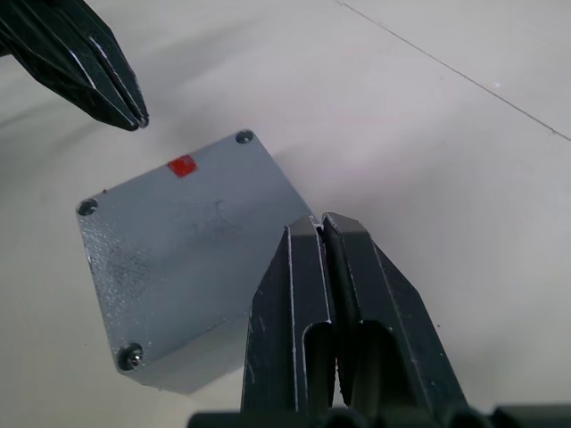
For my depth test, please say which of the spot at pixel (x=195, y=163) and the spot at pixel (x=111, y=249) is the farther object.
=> The spot at pixel (x=195, y=163)
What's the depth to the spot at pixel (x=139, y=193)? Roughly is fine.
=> Approx. 14 centimeters
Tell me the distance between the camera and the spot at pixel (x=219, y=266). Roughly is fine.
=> Approx. 12 centimeters
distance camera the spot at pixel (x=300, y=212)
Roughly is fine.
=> Approx. 13 centimeters
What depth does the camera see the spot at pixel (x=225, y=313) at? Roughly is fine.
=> Approx. 11 centimeters
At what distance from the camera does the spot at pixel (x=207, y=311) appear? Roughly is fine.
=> Approx. 11 centimeters
